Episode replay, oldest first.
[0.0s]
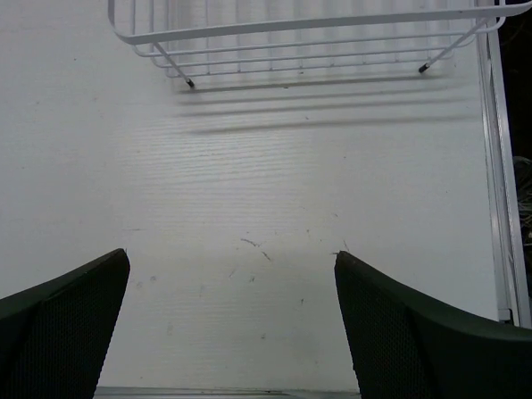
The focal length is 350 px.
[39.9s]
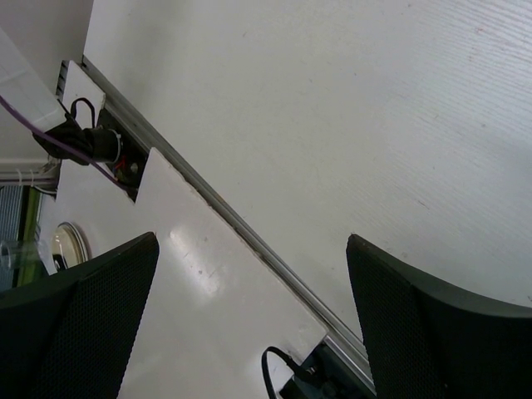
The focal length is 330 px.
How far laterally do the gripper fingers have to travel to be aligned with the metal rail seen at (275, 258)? 1.6 cm to the right
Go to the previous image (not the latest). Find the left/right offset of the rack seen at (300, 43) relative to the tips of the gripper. 5.9 cm to the right
